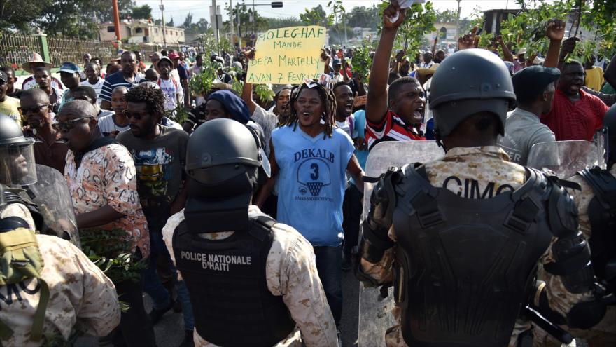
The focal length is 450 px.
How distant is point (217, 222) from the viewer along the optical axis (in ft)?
5.93

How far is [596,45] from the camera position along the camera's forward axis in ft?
18.3

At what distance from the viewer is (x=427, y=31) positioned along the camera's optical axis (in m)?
5.82

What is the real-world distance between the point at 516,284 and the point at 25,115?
12.4 feet

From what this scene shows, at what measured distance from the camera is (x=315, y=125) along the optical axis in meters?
3.24

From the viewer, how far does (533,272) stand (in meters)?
1.65

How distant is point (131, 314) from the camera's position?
3025 mm

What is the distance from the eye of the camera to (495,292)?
1630mm

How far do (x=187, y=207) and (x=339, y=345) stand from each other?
5.52 ft

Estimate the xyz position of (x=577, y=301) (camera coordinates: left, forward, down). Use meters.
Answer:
(-1.02, 1.72, 0.48)

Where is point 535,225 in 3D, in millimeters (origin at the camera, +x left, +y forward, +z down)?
(-787, 1572, 179)

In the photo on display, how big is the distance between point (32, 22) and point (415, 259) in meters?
47.4

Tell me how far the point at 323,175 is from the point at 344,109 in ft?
7.08

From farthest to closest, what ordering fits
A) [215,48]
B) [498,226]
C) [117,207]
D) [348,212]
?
[215,48] → [348,212] → [117,207] → [498,226]

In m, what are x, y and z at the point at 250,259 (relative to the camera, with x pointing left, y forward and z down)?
(0.23, 1.80, 0.34)

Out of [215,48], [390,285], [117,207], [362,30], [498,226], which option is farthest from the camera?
[362,30]

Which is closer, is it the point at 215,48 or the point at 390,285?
the point at 390,285

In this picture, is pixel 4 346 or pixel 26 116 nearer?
pixel 4 346

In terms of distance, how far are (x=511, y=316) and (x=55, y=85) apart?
804 cm

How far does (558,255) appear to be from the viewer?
1630mm

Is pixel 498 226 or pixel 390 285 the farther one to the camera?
pixel 390 285

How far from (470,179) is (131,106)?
9.00ft

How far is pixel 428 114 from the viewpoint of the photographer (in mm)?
4070
